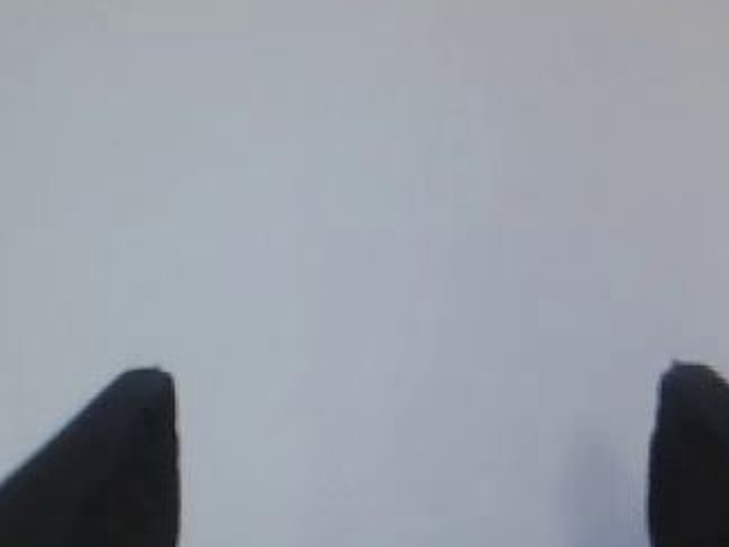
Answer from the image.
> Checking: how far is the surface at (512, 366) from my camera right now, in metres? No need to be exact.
0.35
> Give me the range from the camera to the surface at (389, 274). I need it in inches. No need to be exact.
14
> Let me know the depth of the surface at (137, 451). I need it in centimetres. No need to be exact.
10
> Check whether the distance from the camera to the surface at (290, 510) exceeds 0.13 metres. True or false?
True
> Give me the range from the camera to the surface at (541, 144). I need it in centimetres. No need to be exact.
39
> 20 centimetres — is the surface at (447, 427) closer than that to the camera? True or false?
False
